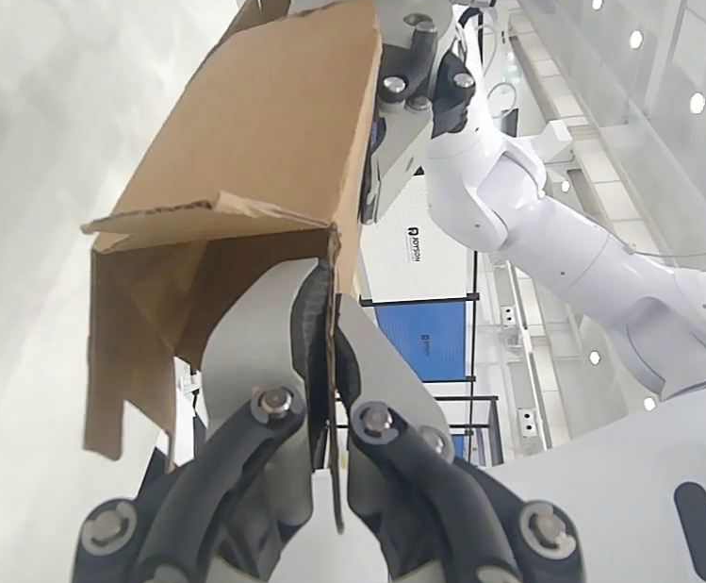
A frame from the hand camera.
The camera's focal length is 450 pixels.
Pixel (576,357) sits 5.46 metres from the camera.
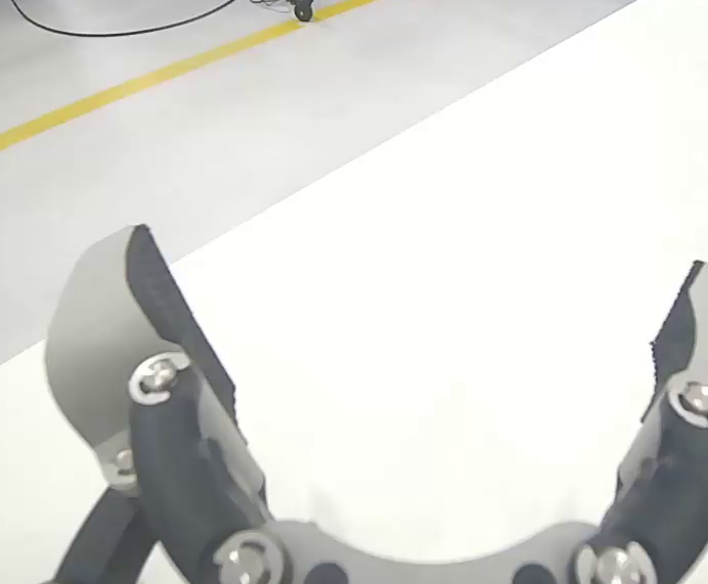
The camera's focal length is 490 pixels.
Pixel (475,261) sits 0.34 metres from the camera.
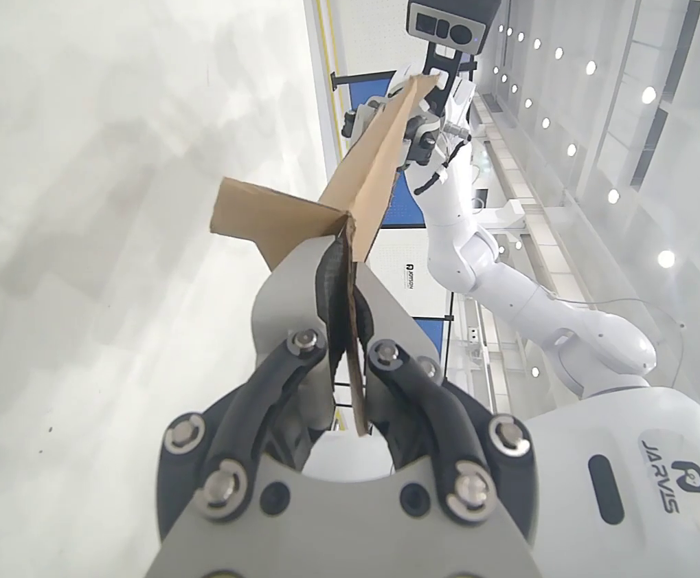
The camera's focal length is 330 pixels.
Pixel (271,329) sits 0.10 metres from the camera.
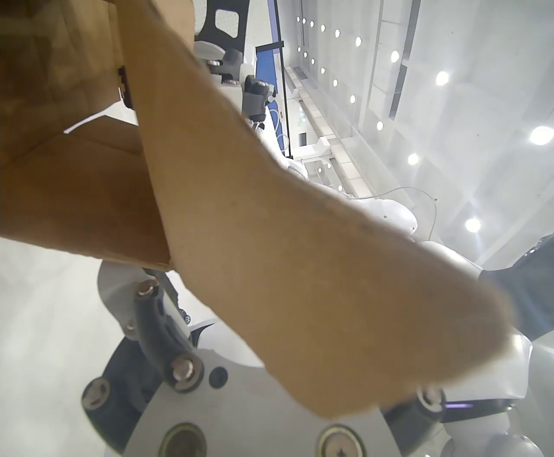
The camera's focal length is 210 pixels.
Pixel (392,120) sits 4.33 metres from the camera.
